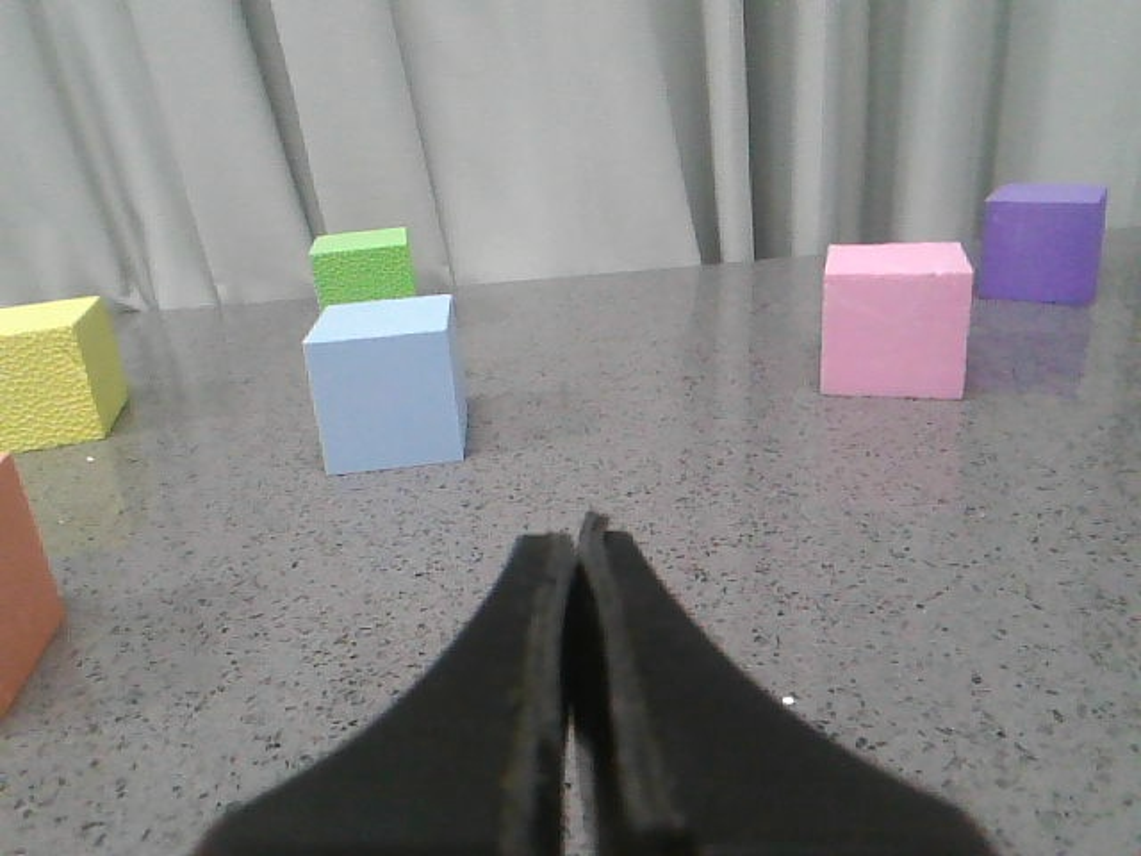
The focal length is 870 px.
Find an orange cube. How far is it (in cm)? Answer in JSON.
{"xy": [29, 596], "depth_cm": 27.6}
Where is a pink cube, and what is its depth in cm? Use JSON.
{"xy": [897, 298], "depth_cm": 39.4}
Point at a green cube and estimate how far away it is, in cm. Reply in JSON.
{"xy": [359, 266], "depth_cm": 54.8}
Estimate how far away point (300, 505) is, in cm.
36.0
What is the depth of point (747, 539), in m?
0.307
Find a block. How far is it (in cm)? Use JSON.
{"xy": [61, 366], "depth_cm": 43.0}
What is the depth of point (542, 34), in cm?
64.0
